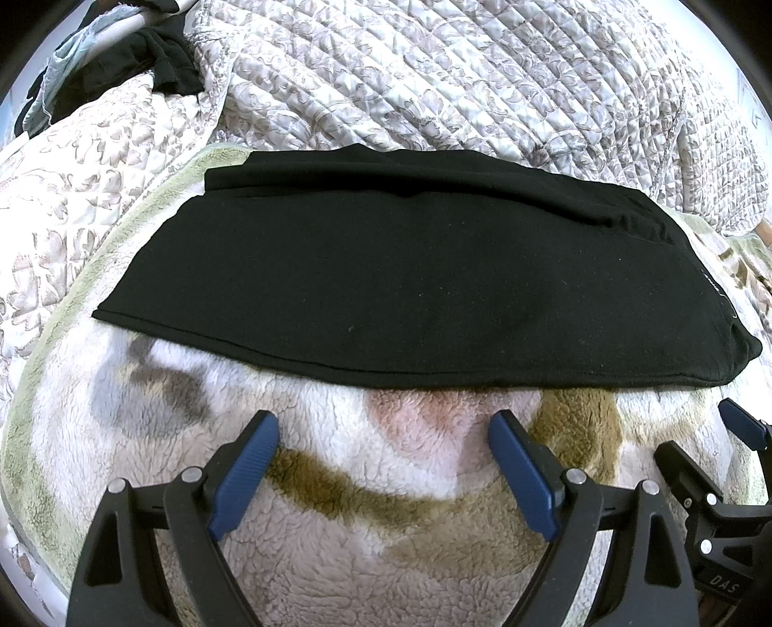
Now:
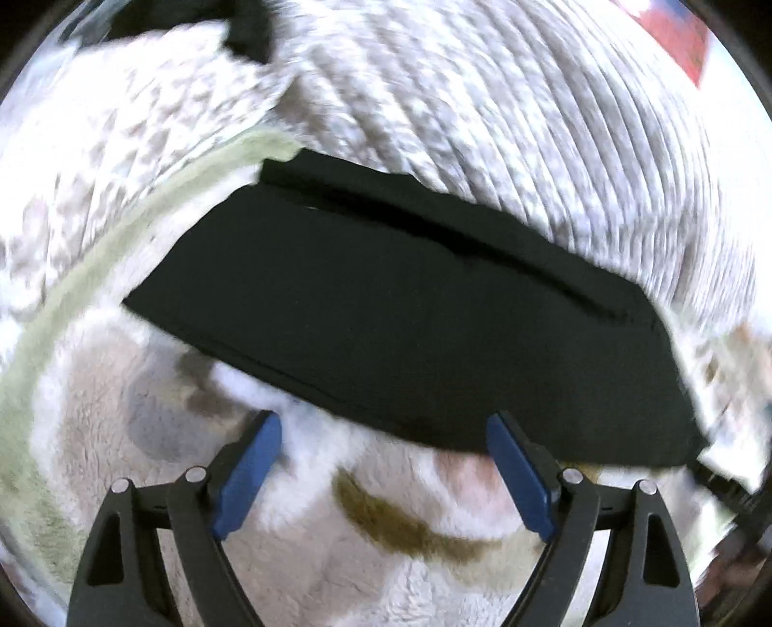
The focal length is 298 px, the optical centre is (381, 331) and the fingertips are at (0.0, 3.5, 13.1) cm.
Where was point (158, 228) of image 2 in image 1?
[120, 252]
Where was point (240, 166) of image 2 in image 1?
[191, 184]
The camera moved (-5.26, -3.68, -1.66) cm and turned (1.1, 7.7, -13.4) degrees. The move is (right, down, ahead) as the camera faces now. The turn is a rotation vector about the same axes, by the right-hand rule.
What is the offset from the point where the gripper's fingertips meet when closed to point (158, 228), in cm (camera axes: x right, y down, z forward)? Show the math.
In image 1: (120, 252)
Lens distortion: too large to triangulate
Depth by eye ≈ 15.0 cm
Right of the camera ≈ -15.1 cm
Down from the camera ≈ -7.0 cm
Offset = (right, down, depth) - fingertips = (-15.1, -7.0, 15.0) - (0.0, 3.5, 13.1) = (-15.1, -10.5, 1.9) cm
Would the fingertips close on that exact spot? no
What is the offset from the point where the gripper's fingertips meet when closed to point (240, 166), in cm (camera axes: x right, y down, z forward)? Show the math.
In image 1: (191, 184)
Lens distortion: too large to triangulate
Depth by eye ≈ 23.4 cm
Right of the camera ≈ -13.9 cm
Down from the camera ≈ -16.2 cm
Offset = (right, down, depth) - fingertips = (-13.9, -16.2, 23.4) - (0.0, 3.5, 13.1) = (-13.9, -19.7, 10.3) cm
Would the fingertips close on that exact spot? no
